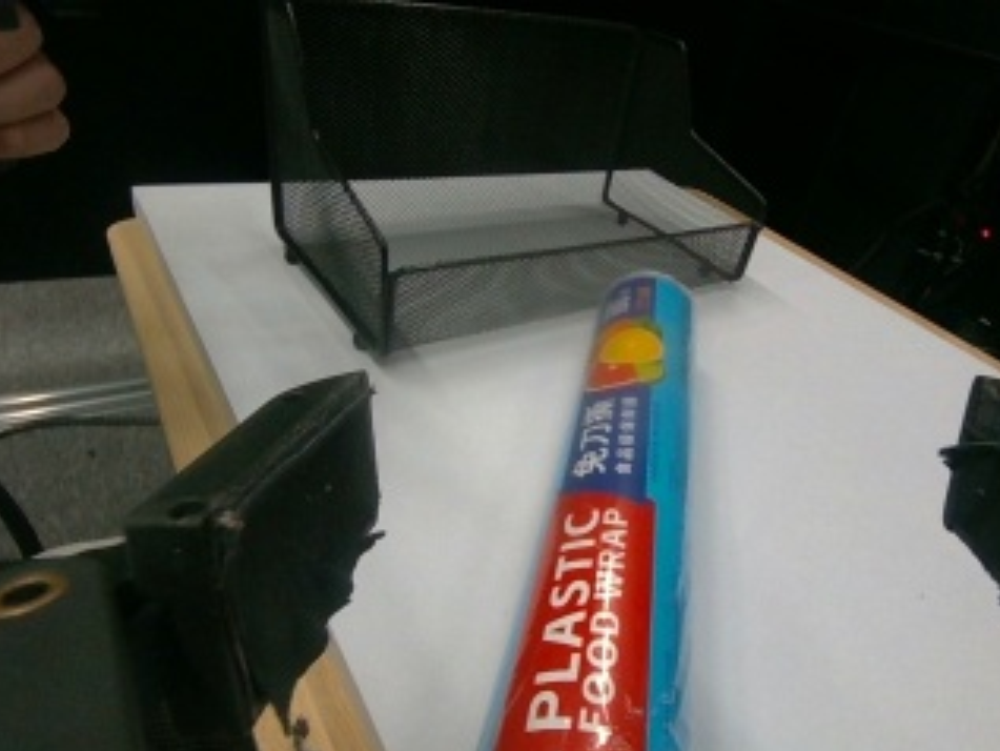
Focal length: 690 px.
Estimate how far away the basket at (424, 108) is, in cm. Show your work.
Physical size ≈ 32.7 cm
Edge pixels: (272, 176), (739, 176)
Size in pixels = 739 − 272 = 467 px
Distance from the camera = focal length × physical size / size in pixels = 690 × 32.7 / 467 = 48.3 cm
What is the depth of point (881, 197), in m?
1.715
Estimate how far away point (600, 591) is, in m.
0.206
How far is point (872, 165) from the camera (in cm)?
172.3
